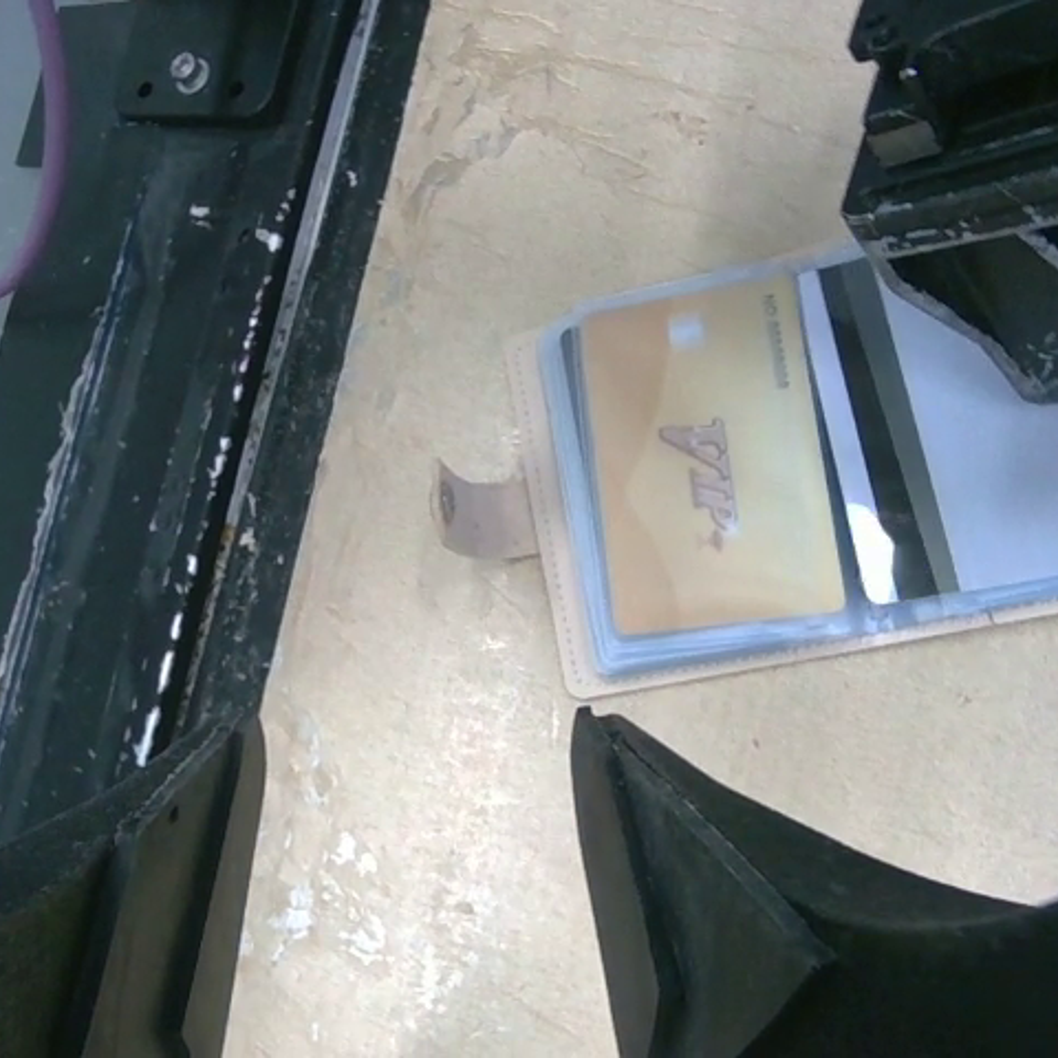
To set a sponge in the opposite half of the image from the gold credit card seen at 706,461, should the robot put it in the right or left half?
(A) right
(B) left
B
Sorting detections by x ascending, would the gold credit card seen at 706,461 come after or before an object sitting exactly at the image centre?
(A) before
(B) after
B
